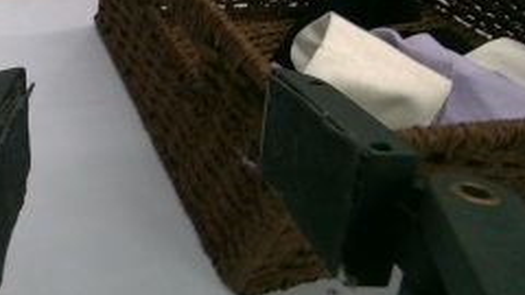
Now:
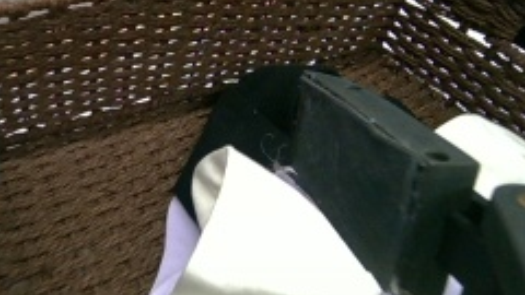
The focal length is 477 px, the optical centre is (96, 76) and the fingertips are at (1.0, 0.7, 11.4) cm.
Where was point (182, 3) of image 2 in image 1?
out of view
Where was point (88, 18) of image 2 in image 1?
out of view
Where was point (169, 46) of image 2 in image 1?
out of view
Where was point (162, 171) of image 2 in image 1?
[261, 49]
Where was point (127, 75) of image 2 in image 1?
out of view
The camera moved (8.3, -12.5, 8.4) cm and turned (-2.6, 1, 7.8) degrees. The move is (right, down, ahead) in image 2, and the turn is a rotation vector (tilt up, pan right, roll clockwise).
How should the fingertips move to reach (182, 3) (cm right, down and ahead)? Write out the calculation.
Same point in image 1: out of view, so can't triangulate
Depth by eye ≈ 30.9 cm
Right of the camera = (x - centre x) · depth / focal length = (182 - 96) · 30.9 / 477 = 5.6 cm
Down from the camera = (y - centre y) · depth / focal length = (3 - 76) · 30.9 / 477 = -4.7 cm
From the fingertips = (right, down, depth) - fingertips = (5.6, -4.7, 30.9) - (1.0, 0.7, 11.4) = (4.6, -5.4, 19.5) cm
Would closing now pinch that exact spot? no
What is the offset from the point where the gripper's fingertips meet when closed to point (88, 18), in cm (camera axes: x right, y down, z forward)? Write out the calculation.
Same point in image 1: out of view, so can't triangulate
Depth by eye ≈ 29.2 cm
Right of the camera = (x - centre x) · depth / focal length = (88 - 96) · 29.2 / 477 = -0.5 cm
Down from the camera = (y - centre y) · depth / focal length = (18 - 76) · 29.2 / 477 = -3.6 cm
From the fingertips = (right, down, depth) - fingertips = (-0.5, -3.6, 29.2) - (1.0, 0.7, 11.4) = (-1.5, -4.3, 17.8) cm
Would closing now pinch that exact spot? no
